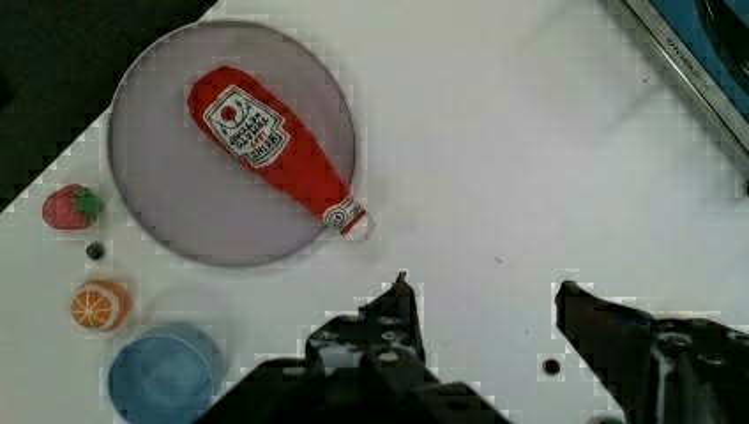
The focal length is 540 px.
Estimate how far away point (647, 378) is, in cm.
12.7
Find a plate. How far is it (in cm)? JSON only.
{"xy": [166, 219], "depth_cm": 52.8}
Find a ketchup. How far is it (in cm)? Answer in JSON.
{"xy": [272, 152], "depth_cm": 48.1}
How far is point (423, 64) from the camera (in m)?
0.54
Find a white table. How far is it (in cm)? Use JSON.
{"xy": [493, 159], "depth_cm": 54.4}
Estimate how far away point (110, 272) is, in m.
0.53
